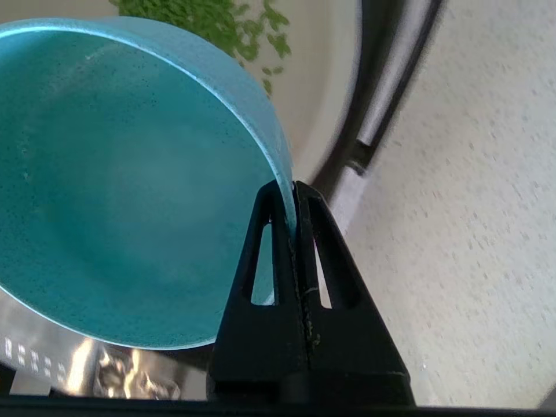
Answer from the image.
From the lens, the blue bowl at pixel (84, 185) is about 16.7 cm away.
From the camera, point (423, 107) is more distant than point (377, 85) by 14.5 cm.
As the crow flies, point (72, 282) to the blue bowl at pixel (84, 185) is 4.5 cm.
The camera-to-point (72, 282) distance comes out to 16.2 cm.
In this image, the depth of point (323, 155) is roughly 19.2 cm.
